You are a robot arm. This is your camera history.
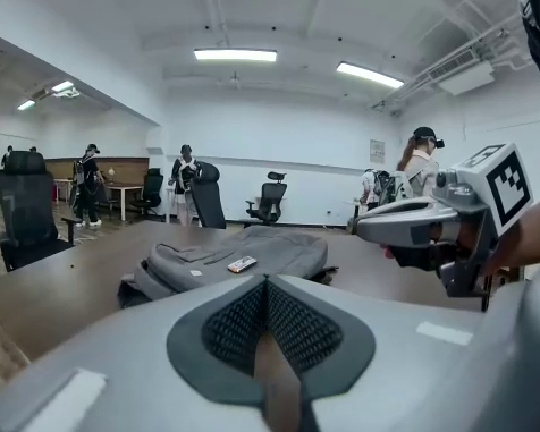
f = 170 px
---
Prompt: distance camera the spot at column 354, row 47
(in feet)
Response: roughly 6 feet

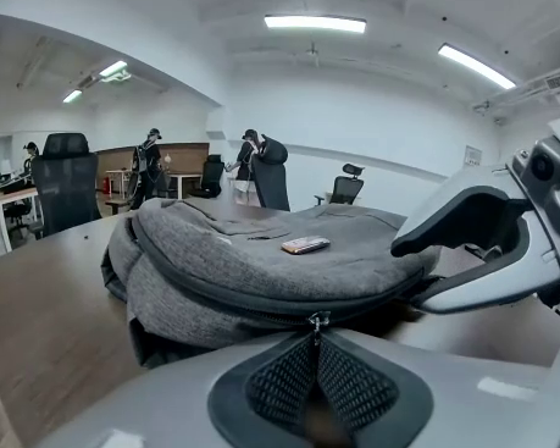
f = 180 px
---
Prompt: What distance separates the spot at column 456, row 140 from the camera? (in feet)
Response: roughly 8 feet

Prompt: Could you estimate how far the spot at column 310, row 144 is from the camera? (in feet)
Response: roughly 10 feet

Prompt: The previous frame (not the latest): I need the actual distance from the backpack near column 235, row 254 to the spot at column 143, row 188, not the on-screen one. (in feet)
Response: roughly 12 feet

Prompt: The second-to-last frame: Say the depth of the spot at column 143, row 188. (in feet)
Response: roughly 10 feet

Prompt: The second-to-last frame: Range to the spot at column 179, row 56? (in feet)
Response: roughly 7 feet

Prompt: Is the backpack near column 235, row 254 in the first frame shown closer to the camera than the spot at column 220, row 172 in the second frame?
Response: yes

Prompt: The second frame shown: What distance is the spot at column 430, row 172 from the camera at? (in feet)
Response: roughly 9 feet

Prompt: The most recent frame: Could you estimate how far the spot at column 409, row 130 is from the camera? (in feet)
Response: roughly 9 feet

